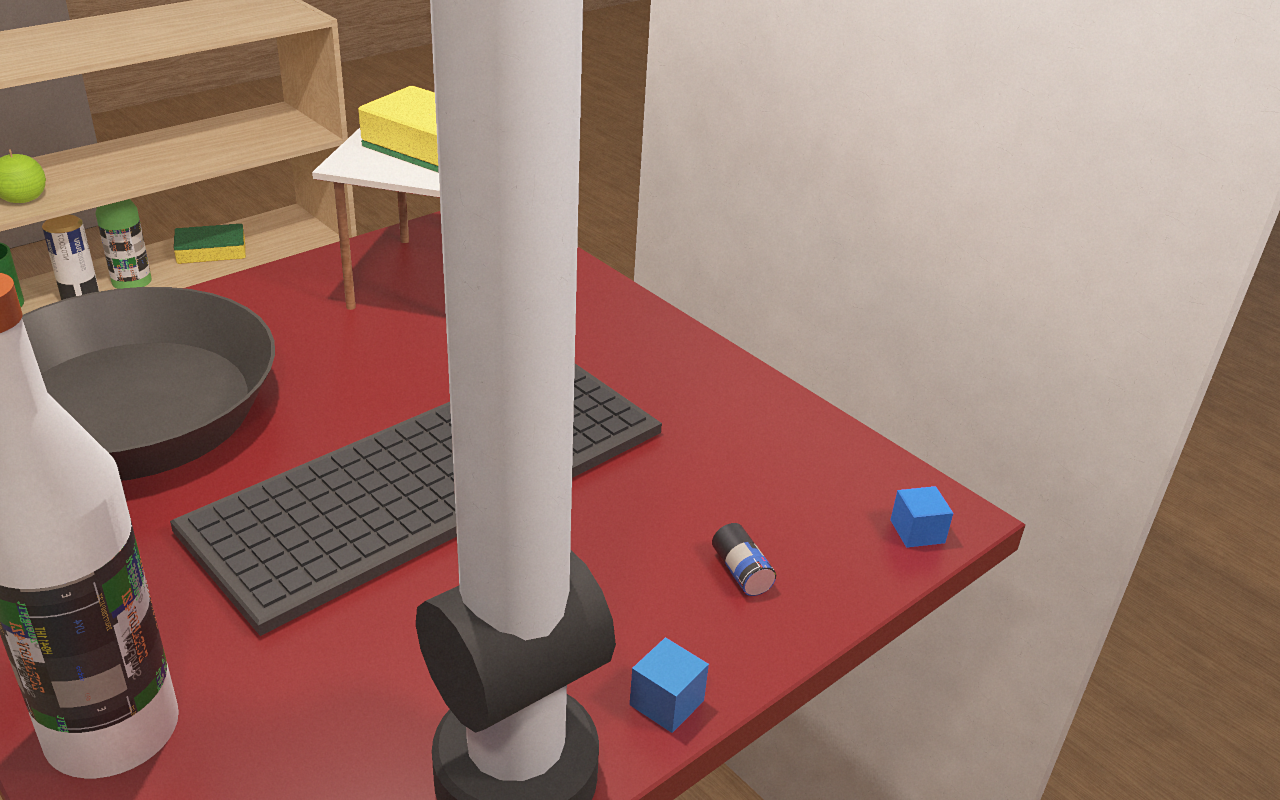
The keyboard at pixel (366, 508) has a depth from the camera of 33.6 inches.
The distance from the camera to the cube at pixel (921, 516) is 33.9 inches.
The scene depth at the battery at pixel (743, 559) is 32.3 inches.
Measured from the camera, the closer of point (595, 270) and point (361, 583) is point (361, 583).
From the viewpoint of this photo, point (127, 315) is 40.5 inches away.
Depth comparison of the block at pixel (668, 684) and point (771, 300): the farther is point (771, 300).
